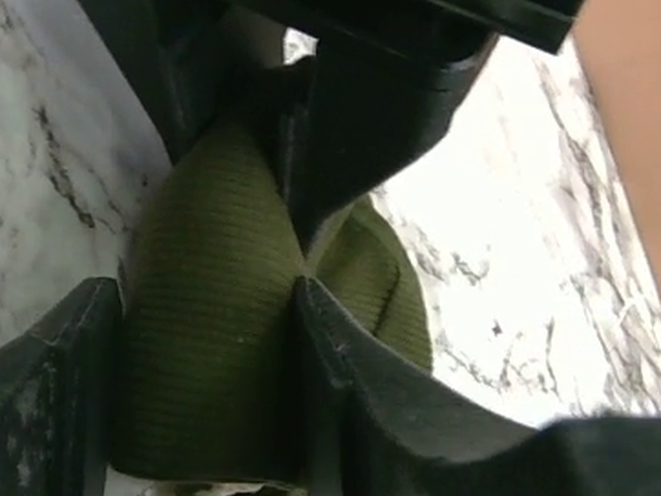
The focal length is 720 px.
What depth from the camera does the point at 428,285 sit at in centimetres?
24.0

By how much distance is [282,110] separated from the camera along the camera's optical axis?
0.471 feet

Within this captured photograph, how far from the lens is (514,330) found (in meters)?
0.267

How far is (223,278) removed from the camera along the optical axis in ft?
0.422

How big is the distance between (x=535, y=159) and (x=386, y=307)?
0.139 metres

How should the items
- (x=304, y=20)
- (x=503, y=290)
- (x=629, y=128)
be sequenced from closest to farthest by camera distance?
(x=304, y=20) < (x=503, y=290) < (x=629, y=128)

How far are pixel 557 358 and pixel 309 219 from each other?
0.171m

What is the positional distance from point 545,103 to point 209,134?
0.211 meters

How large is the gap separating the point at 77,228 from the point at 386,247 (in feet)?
0.273

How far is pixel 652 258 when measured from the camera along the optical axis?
1.138 ft

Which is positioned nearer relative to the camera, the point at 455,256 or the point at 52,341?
the point at 52,341

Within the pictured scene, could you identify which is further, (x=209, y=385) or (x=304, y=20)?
(x=209, y=385)

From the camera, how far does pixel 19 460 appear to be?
0.072 metres

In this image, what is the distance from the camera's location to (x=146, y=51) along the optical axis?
0.123 m

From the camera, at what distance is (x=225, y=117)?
0.143 m

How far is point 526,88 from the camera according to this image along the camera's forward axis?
0.306m

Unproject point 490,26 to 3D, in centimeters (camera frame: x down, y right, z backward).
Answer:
(-2.7, 1.9, -8.9)

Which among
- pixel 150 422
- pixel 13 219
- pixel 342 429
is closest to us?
pixel 342 429

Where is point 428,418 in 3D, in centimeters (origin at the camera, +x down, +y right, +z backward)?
(1.8, 1.0, -7.9)

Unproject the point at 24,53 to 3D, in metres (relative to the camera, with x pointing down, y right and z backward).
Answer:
(-0.045, -0.071, -0.157)

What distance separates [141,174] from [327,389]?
10.2 centimetres

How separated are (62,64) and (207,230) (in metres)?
0.067
